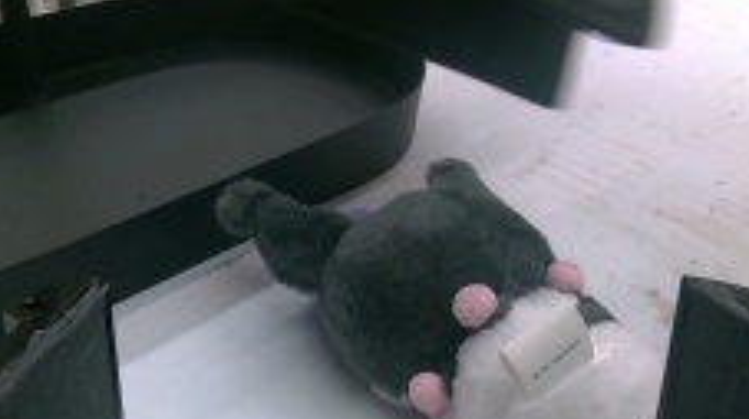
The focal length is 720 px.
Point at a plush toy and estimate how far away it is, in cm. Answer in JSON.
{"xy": [470, 331], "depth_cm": 17.0}
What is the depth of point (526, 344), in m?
0.142
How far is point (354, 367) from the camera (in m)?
0.196
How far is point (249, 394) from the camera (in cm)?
20.4
